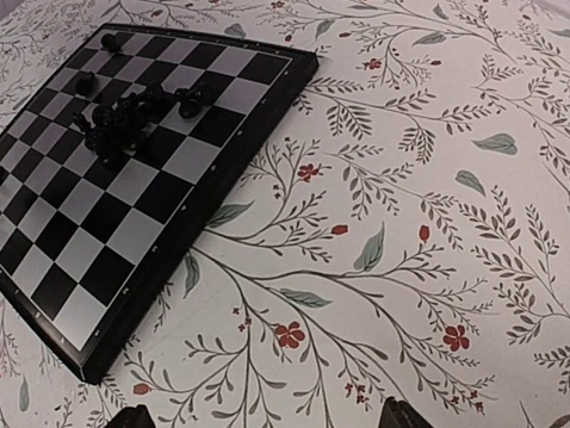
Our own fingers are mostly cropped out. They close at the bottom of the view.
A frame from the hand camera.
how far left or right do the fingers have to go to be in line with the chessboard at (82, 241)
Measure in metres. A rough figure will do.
0.12 m left.
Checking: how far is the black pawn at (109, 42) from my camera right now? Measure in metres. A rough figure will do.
0.37 m.
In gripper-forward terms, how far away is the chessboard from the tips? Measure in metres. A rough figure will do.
0.17 m.
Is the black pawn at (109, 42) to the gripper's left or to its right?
Left.
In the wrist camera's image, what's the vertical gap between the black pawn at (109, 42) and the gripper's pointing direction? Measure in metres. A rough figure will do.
0.09 m up.
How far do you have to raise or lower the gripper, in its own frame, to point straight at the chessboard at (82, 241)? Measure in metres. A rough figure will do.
0.04 m down.
